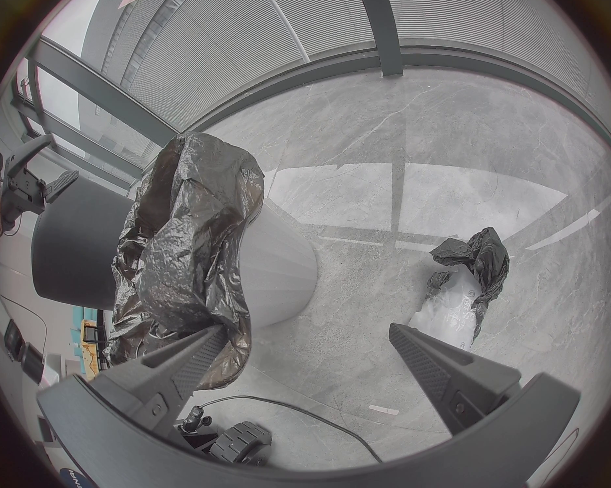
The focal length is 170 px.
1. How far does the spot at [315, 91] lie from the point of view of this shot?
About 18.5 inches.
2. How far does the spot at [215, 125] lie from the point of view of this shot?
About 30.5 inches.
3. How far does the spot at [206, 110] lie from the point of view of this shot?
About 30.7 inches.
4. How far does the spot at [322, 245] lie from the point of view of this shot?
About 12.1 inches.
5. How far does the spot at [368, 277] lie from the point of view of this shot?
About 10.2 inches.
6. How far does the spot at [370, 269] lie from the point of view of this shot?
About 10.3 inches.
